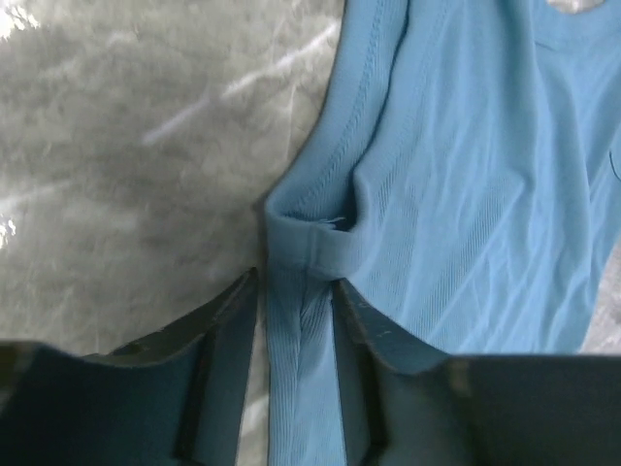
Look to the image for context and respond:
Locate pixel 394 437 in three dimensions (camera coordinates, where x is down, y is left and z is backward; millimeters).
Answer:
(29, -12, -54)

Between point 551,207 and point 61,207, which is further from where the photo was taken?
point 551,207

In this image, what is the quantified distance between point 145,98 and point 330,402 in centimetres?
16.2

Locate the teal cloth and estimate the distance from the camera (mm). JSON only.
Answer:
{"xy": [456, 194], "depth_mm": 200}

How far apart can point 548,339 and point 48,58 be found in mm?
371

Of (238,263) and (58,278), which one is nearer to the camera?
(58,278)

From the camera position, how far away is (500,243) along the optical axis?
0.235m

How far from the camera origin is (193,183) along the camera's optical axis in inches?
5.05

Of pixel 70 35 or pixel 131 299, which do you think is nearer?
pixel 70 35

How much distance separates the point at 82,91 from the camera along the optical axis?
0.103 metres

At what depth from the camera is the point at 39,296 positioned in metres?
0.114

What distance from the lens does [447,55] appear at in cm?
16.8

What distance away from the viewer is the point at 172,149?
0.121m

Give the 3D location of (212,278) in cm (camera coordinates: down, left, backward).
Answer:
(1.6, 3.7, -14.3)

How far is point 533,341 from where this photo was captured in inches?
11.99

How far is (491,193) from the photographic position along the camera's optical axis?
21.6 centimetres

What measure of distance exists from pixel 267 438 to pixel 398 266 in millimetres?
108

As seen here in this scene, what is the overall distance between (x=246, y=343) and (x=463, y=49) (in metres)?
0.159
